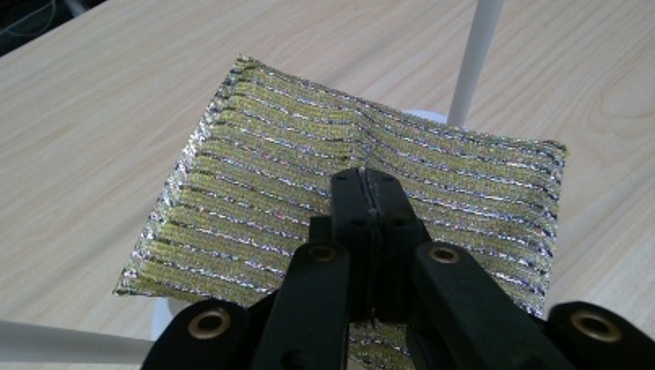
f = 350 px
How much distance separates the camera from the gold-striped scouring cloth @ (312, 182)? Report lengths in centimetres.

That's 13.1 centimeters.

I want to know how far the spot at (95, 197) is from the gold-striped scouring cloth @ (312, 182). Report lengths in centimetres.

The distance is about 15.1 centimeters.

What's the camera depth reading for the spot at (44, 150)? Report lengths in centimetres.

That's 22.9 centimeters.

